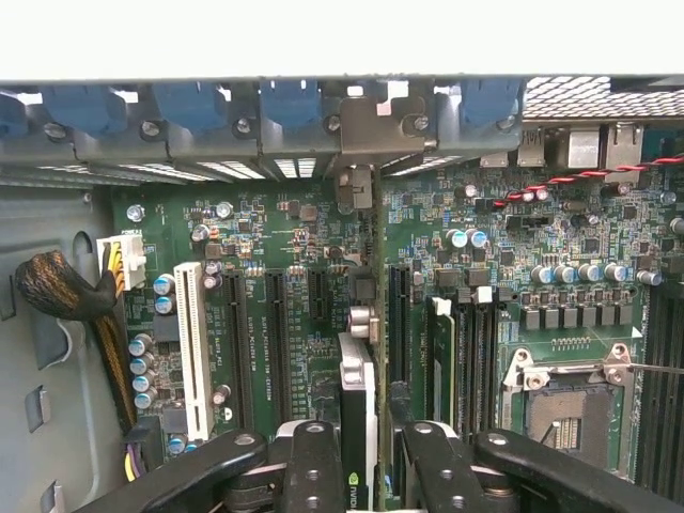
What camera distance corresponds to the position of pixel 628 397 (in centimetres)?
23.4

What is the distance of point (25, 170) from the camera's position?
4.23 inches

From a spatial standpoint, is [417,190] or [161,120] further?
[417,190]

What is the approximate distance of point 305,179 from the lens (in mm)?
205

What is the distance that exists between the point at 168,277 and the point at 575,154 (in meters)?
0.196

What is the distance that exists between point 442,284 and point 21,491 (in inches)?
7.38

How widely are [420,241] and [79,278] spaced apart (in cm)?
14.9

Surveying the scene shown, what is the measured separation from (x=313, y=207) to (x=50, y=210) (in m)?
0.110

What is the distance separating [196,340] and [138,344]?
3.0cm

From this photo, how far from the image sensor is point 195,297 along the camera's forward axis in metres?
0.196

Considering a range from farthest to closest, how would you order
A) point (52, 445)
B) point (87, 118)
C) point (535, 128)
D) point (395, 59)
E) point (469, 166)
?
point (469, 166) > point (535, 128) > point (52, 445) > point (87, 118) > point (395, 59)

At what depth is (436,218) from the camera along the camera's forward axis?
0.699 ft

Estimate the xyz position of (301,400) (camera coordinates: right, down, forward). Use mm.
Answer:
(-20, 73, 221)

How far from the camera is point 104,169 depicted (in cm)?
11.4

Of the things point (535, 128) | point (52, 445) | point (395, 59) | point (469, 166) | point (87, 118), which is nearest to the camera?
point (395, 59)

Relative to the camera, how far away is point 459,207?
213 mm

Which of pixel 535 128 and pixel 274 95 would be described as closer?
pixel 274 95

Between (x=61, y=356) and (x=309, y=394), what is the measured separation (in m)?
0.115

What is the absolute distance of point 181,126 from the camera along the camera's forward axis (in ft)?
0.305

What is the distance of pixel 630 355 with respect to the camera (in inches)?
9.16

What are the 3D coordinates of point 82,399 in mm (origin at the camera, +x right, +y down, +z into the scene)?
(-112, 60, 181)

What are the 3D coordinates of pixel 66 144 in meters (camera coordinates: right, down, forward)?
(-0.061, -0.026, 0.092)

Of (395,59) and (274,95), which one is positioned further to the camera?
(274,95)
